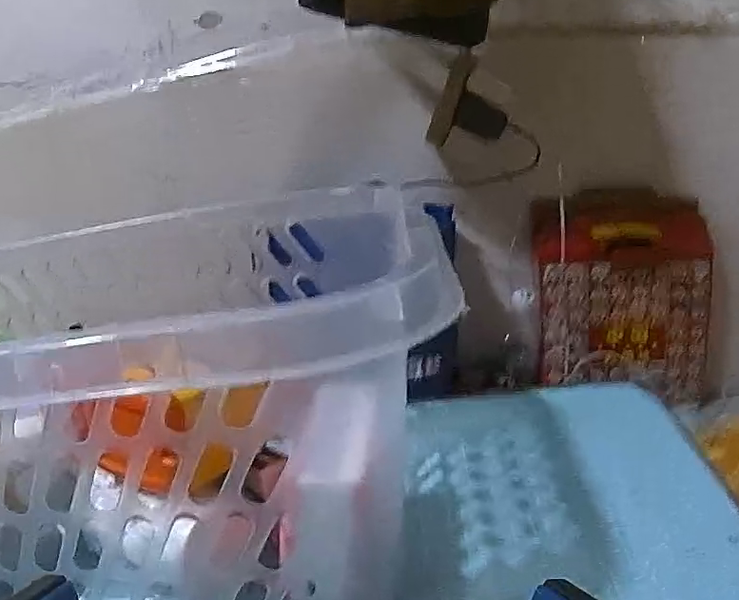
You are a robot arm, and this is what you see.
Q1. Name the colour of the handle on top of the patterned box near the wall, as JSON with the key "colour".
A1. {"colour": "yellow"}

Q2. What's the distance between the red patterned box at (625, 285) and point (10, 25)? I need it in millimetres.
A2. Around 1001 millimeters

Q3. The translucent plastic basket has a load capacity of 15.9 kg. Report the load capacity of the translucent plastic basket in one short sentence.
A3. The translucent plastic basket has a load capacity of 15.9 kg.

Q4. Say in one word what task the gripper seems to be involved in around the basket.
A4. Sorting

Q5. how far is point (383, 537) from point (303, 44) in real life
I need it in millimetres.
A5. Around 856 millimeters

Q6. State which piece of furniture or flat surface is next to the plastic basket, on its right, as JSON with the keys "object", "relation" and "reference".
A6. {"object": "light blue tabletop", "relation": "next to", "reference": "plastic basket"}

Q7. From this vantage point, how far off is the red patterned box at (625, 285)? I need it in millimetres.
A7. Around 967 millimeters

